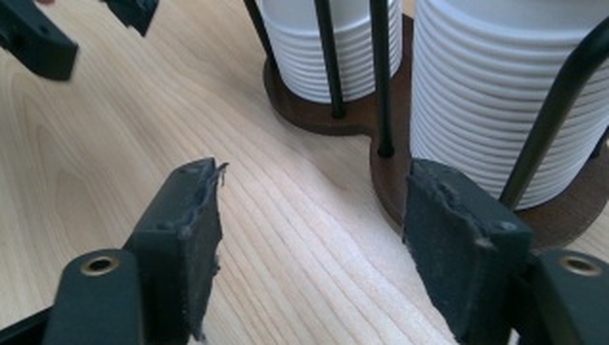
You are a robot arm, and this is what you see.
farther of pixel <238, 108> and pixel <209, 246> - Pixel <238, 108>.
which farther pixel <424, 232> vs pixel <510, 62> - Pixel <510, 62>.
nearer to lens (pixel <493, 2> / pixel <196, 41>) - Pixel <493, 2>.
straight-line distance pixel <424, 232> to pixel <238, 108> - 20 centimeters.
